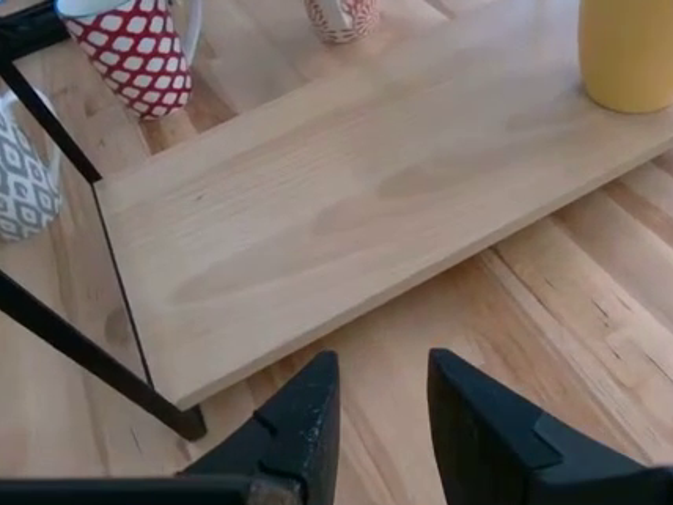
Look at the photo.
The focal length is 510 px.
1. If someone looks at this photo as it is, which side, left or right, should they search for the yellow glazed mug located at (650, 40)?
right
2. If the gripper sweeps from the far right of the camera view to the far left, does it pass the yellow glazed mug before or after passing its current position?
before
